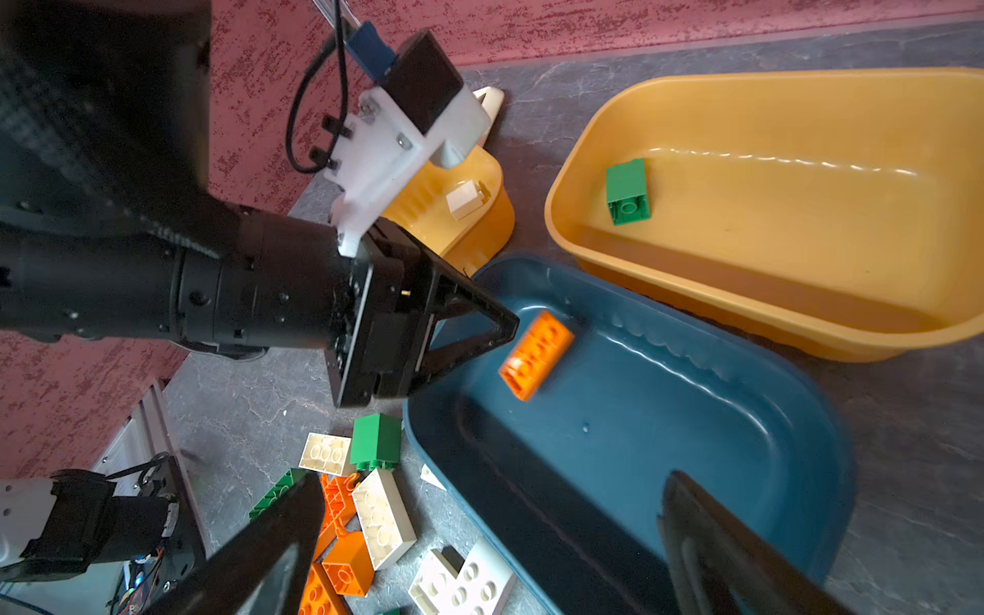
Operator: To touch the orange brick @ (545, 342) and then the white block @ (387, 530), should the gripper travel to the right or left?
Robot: left
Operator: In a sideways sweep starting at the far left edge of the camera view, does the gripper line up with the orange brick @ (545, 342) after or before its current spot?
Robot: after
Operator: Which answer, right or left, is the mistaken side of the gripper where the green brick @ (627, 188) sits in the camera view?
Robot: left
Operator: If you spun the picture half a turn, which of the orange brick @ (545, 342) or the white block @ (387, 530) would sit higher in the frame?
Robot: the white block
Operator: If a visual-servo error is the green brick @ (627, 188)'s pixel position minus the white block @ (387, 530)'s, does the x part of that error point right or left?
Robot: right
